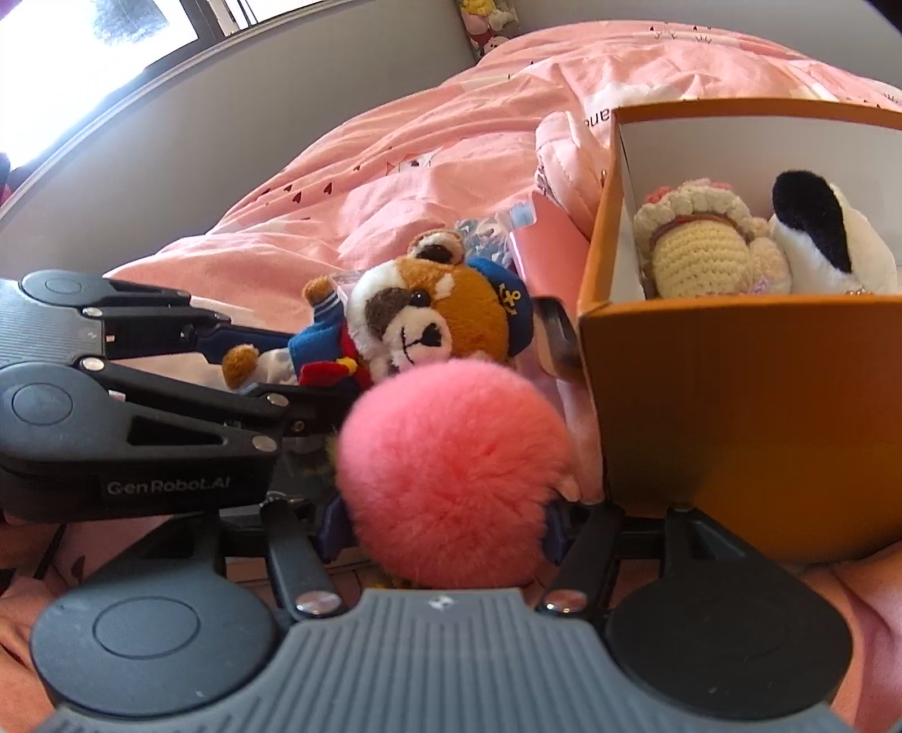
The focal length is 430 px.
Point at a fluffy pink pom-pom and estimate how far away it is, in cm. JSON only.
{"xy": [452, 459], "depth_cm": 10.4}
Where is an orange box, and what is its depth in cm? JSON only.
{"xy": [759, 410], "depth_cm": 7.2}
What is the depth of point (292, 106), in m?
1.187
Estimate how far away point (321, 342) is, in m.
0.163
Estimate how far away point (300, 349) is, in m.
0.161
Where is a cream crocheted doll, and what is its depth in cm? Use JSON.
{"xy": [699, 240], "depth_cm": 15.4}
